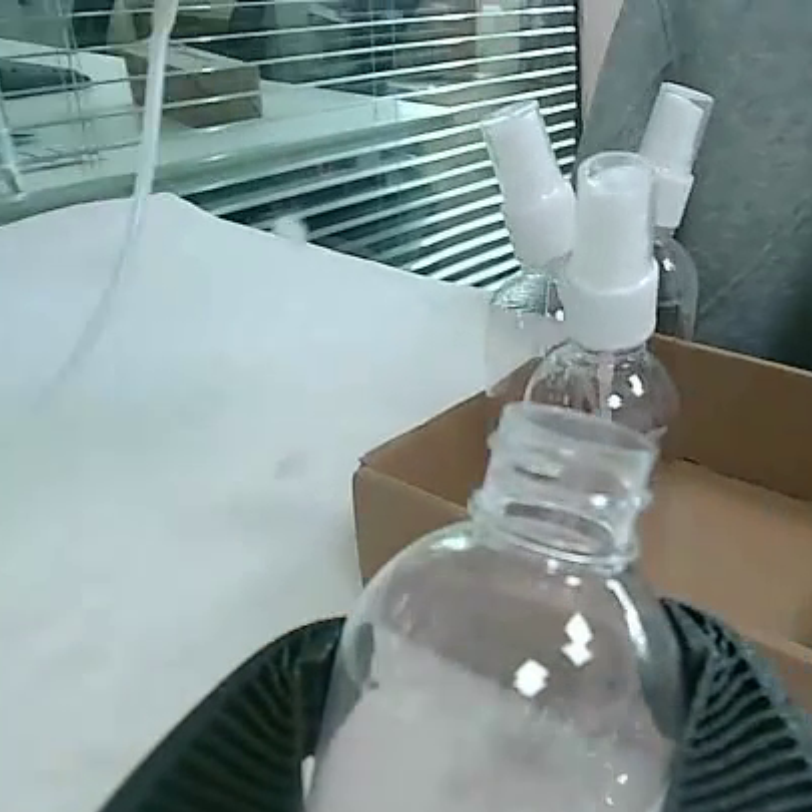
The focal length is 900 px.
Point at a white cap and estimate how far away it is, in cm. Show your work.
Location: (536, 191)
Endpoints: (506, 109), (556, 260)
Span in pixels = sqrt((556 - 506)^2 + (260 - 109)^2) = 159 px
Actual span ≈ 4.3 cm
Depth = focal length * actual span / span in pixels = 900 * 4.3 / 159 = 24.3 cm
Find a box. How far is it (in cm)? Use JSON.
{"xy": [808, 512], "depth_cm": 34.6}
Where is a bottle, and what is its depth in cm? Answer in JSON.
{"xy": [502, 722], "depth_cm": 10.9}
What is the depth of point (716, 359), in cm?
35.0
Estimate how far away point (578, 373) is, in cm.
22.9
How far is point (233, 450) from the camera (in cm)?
37.7
